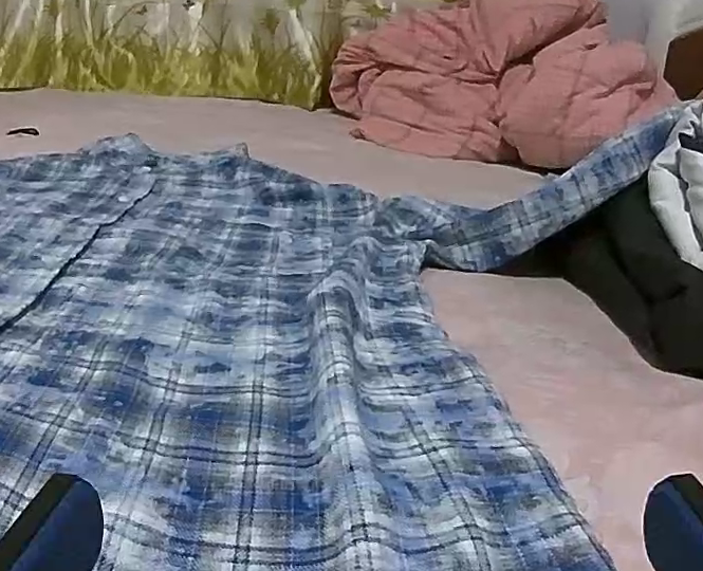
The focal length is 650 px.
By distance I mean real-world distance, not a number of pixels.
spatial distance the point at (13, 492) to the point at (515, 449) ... 19.7 cm
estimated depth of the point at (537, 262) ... 57.0 cm
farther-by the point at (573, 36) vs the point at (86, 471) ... 86.2 cm
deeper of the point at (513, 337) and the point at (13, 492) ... the point at (513, 337)
